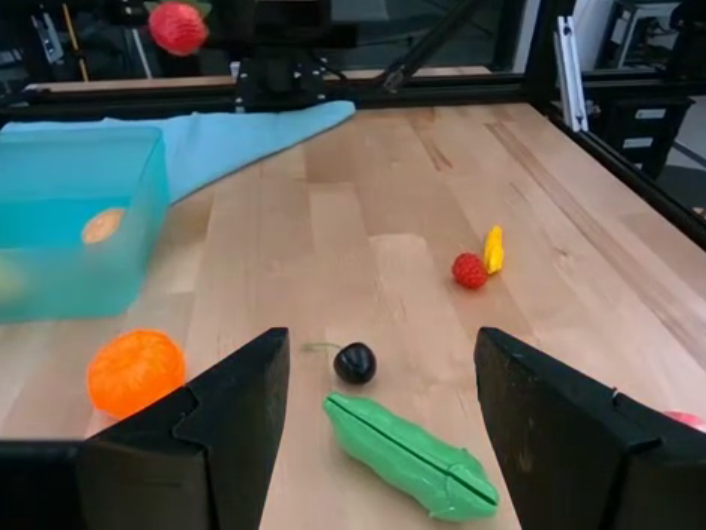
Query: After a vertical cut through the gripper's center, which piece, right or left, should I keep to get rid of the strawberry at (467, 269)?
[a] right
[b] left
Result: b
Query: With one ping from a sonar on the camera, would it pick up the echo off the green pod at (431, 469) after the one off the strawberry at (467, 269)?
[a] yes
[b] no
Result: b
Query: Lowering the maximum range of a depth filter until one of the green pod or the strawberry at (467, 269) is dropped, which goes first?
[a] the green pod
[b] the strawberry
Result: b
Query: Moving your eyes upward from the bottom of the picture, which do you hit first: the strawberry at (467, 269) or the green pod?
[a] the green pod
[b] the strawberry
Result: a
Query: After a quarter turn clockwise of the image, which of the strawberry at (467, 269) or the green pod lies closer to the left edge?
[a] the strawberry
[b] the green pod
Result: b
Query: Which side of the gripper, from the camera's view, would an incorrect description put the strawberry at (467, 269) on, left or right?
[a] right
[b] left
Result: b
